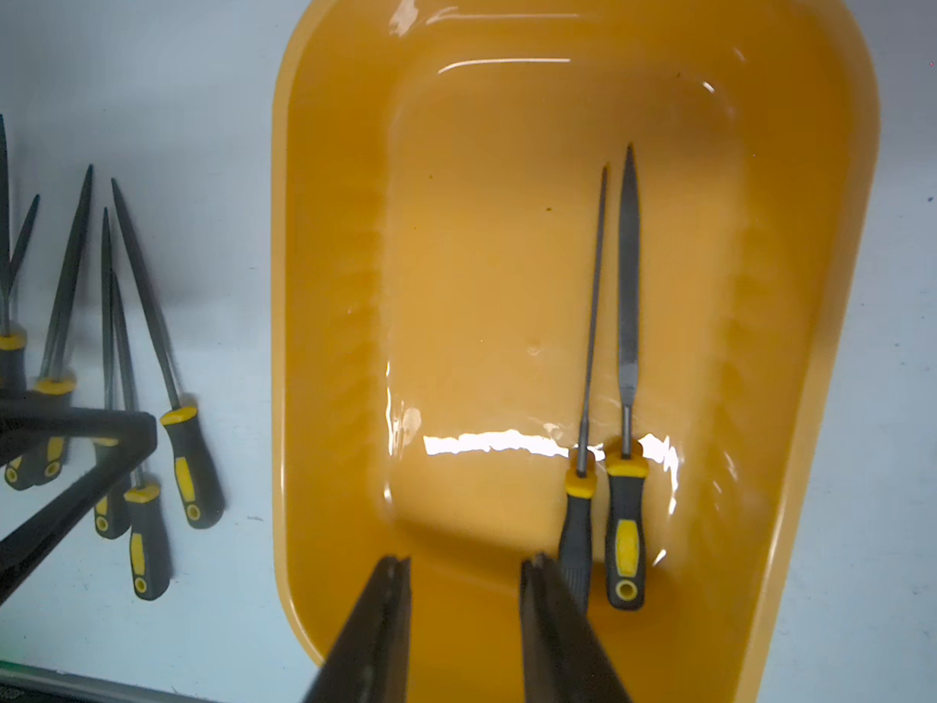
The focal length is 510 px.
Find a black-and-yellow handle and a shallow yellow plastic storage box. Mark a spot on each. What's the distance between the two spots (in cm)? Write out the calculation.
Black-and-yellow handle: at (196, 476), depth ≈ 26.9 cm
Shallow yellow plastic storage box: at (484, 58), depth ≈ 20.4 cm
Gap across the image ≈ 23.1 cm
Depth gap = 26.9 - 20.4 = 6.5 cm
Total distance = √(gap across the image² + depth gap²) = √(23.1² + 6.5²) = 24.0 cm
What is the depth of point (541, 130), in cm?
20.3
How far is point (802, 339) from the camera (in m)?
0.15
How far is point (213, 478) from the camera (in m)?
0.28
